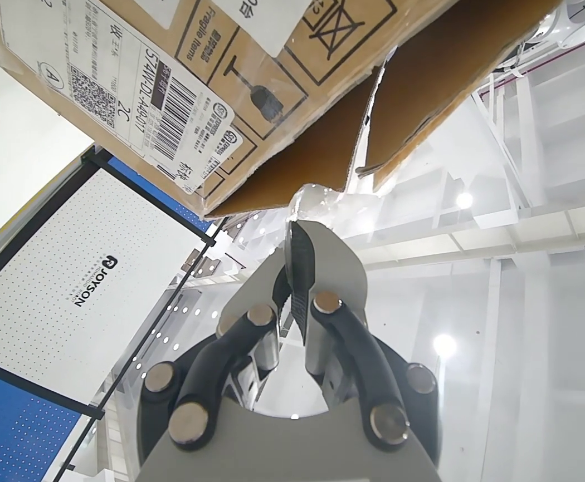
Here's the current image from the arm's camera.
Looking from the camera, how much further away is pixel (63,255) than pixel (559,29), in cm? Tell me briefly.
Pixel (63,255) sits 158 cm further back.
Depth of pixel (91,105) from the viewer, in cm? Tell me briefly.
Maybe 15 cm.
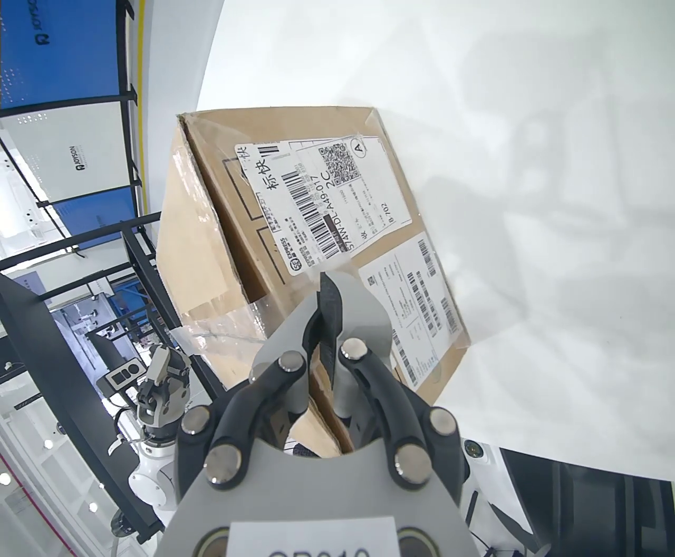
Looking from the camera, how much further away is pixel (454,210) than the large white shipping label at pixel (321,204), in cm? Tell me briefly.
Pixel (454,210) sits 6 cm further back.
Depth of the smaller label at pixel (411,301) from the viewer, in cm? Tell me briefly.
Maybe 20 cm.
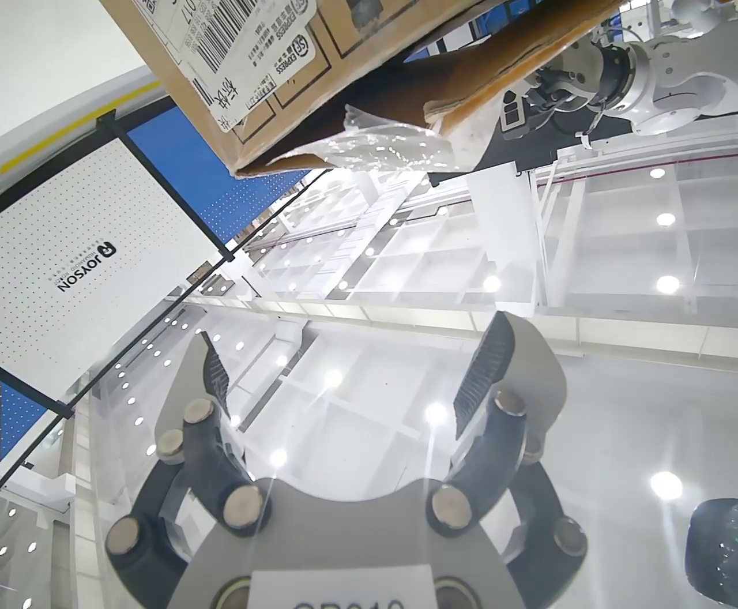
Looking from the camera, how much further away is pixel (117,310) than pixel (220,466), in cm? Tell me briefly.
Pixel (117,310) sits 168 cm further back.
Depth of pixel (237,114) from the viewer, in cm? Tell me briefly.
Maybe 13 cm.
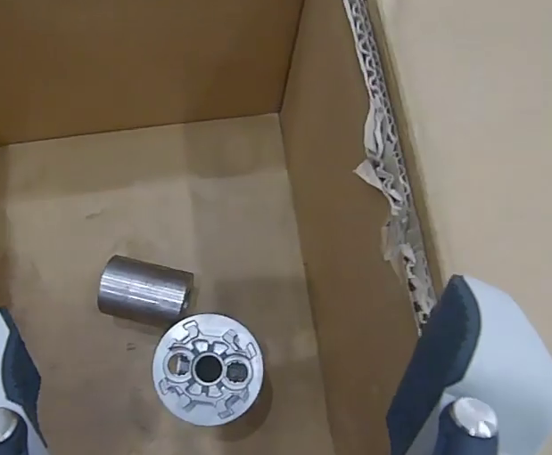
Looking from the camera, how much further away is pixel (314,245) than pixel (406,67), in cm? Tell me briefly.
Pixel (314,245) sits 11 cm further back.
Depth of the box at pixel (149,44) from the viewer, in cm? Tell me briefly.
Maybe 23 cm.
